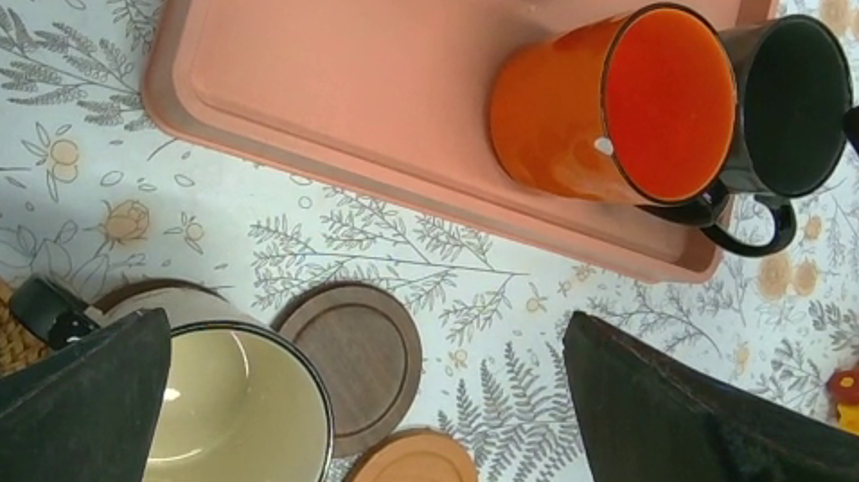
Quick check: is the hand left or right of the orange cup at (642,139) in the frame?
left

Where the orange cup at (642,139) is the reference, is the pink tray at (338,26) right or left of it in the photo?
left

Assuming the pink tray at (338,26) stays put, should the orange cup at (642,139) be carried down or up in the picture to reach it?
up

